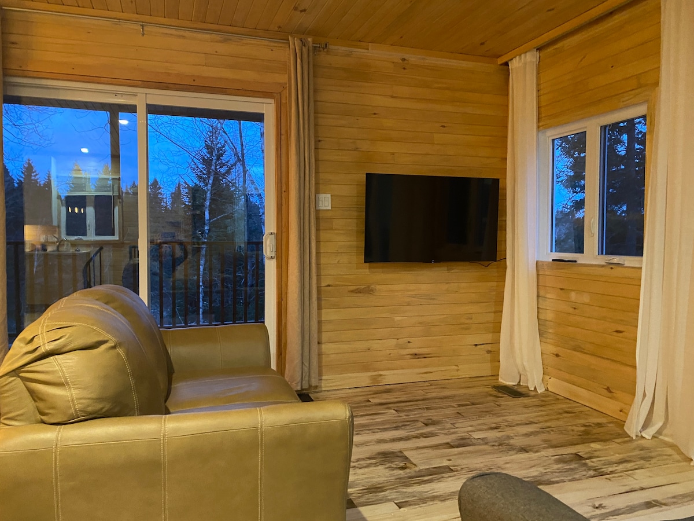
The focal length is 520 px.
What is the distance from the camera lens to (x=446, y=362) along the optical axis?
4.45 meters

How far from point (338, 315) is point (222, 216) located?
1183mm

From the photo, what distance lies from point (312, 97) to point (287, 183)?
2.20ft

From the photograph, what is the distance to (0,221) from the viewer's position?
3260mm

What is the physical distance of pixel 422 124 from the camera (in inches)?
169

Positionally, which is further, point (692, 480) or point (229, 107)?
point (229, 107)

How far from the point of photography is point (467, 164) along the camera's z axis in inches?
174

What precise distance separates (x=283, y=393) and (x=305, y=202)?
1.90m

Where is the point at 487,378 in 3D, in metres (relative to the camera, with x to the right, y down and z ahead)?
(1.22, 1.02, 4.49)

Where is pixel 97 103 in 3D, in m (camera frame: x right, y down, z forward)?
(-1.75, -1.10, 3.62)

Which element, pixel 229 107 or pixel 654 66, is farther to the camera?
pixel 229 107

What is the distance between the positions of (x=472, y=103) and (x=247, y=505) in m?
3.85

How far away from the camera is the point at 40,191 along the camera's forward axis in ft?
11.7

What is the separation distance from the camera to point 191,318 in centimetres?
391

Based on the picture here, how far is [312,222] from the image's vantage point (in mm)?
3908

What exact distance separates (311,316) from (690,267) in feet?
8.03

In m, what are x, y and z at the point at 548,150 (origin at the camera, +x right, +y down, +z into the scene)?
(1.63, -0.89, 4.19)

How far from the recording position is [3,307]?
3293 mm

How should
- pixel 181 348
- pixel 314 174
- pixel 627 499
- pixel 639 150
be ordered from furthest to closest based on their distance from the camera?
pixel 314 174, pixel 639 150, pixel 181 348, pixel 627 499

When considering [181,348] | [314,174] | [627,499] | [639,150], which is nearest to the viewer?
[627,499]

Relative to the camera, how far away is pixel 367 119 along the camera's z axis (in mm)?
4137

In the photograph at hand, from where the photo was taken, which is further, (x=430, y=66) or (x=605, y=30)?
(x=430, y=66)

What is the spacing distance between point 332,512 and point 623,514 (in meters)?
1.48
